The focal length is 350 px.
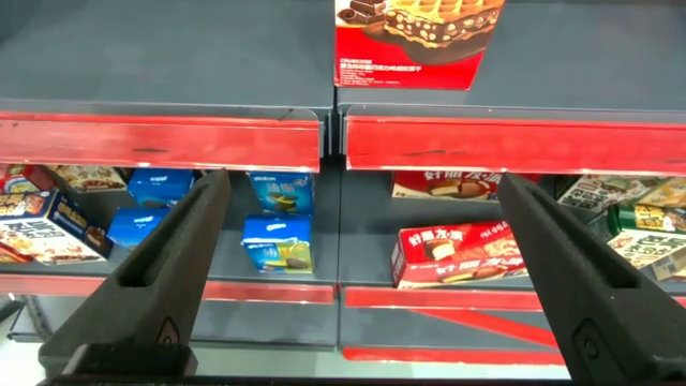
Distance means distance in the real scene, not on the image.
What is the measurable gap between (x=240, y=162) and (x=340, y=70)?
93 millimetres

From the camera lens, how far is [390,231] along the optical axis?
23.67 inches

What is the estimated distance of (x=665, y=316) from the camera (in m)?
0.069

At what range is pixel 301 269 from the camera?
1.779ft

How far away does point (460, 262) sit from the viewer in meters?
0.474

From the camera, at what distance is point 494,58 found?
246mm

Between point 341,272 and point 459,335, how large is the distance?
45.2 centimetres

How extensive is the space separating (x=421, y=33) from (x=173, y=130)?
0.167 m

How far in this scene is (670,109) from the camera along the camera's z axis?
0.723 feet

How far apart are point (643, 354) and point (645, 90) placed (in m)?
0.242

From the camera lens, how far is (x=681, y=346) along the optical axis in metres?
0.064

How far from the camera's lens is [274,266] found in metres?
0.535

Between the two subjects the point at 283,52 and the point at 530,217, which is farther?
the point at 283,52

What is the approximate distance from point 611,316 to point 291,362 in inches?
35.49

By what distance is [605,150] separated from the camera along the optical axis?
0.755 feet

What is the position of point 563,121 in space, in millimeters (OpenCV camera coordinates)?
(144, -46, 225)

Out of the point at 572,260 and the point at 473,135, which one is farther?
the point at 473,135

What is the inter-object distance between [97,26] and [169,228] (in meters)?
0.270

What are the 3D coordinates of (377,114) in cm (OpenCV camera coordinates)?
(2.4, -5.1, 22.7)

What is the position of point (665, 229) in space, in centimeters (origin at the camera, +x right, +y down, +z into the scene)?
(40.9, 4.7, 43.5)

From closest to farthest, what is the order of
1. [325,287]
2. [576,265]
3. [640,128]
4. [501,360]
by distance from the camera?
[576,265] → [640,128] → [325,287] → [501,360]

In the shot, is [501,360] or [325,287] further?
[501,360]

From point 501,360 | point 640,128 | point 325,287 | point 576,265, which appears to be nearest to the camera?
point 576,265
